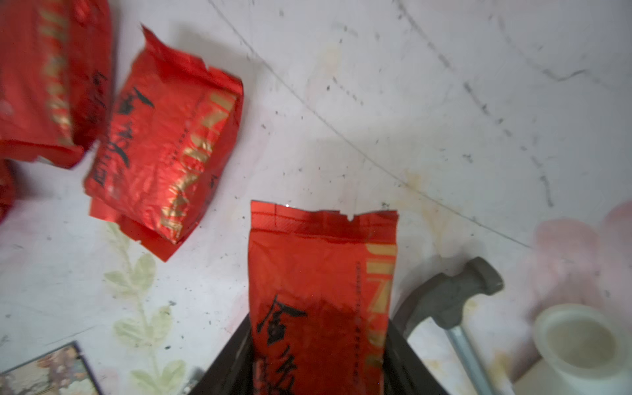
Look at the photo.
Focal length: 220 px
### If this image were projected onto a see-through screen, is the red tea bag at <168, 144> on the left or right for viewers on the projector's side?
left

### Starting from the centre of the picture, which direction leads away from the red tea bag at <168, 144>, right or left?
right

